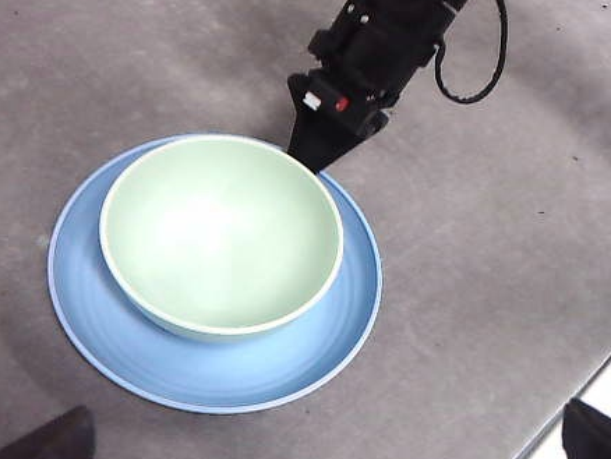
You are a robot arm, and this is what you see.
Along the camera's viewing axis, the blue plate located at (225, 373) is 0.37 metres out.
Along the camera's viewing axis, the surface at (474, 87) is 0.58 metres out.
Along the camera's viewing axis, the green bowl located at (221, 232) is 0.43 metres out.
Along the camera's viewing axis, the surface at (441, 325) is 0.42 metres out.
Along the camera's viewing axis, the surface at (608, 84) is 0.62 metres out.
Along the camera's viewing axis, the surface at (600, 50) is 0.65 metres out.
